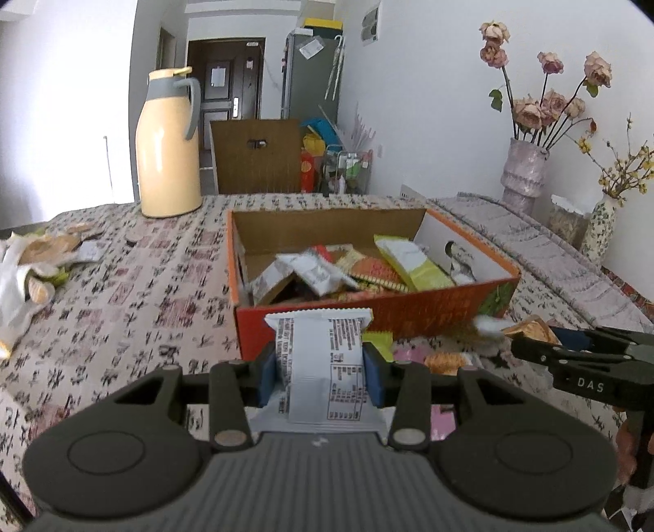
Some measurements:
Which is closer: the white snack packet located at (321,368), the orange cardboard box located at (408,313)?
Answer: the white snack packet
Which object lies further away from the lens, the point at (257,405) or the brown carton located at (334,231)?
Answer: the brown carton located at (334,231)
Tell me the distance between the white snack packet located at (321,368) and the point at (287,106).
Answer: 123.4 inches
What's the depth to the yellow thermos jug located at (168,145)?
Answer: 19.6 inches
